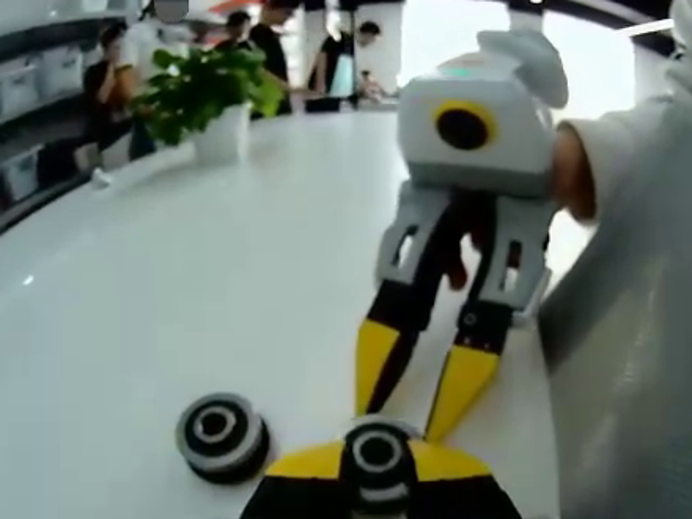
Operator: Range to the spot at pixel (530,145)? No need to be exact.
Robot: 5 inches
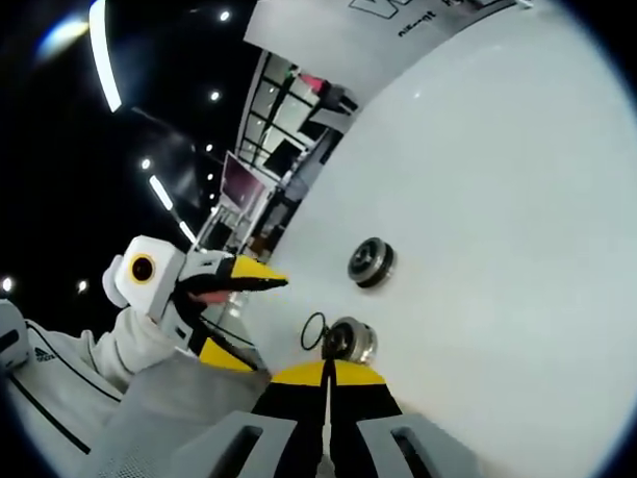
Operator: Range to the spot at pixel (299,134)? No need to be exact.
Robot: 149 inches
